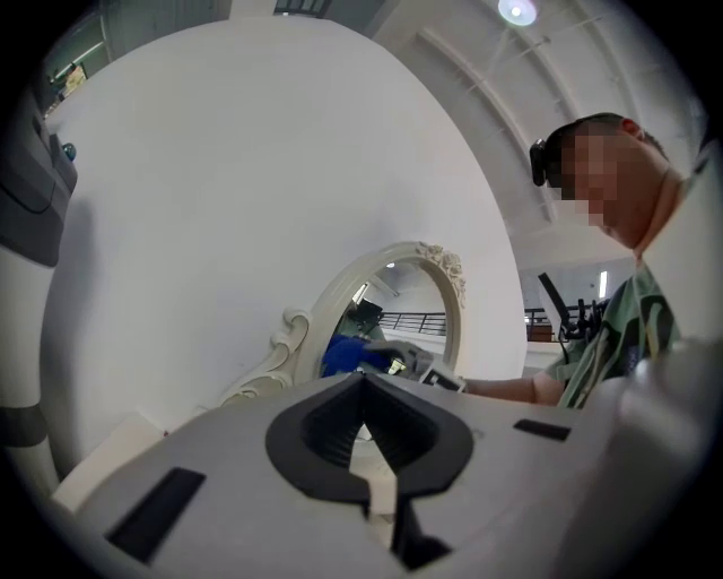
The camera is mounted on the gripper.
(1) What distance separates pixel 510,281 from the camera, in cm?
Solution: 104 centimetres.
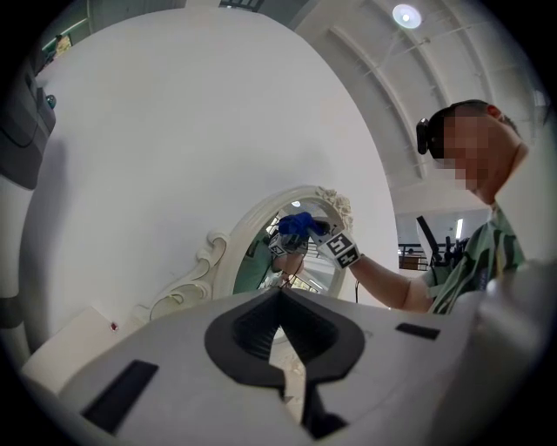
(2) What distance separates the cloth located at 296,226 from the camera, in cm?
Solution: 42 centimetres.
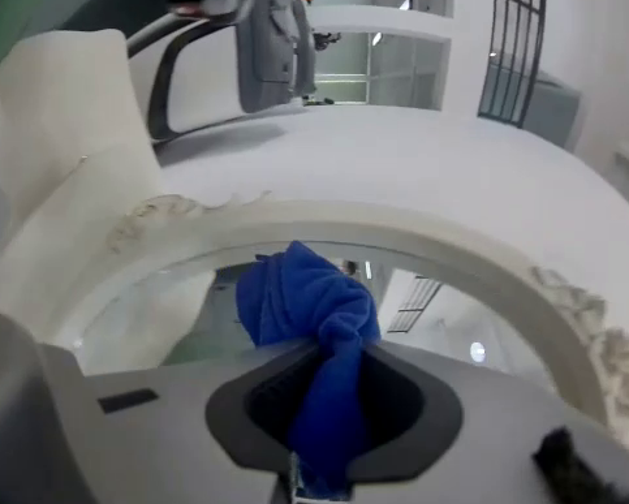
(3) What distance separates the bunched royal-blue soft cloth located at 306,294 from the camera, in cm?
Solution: 11 centimetres.
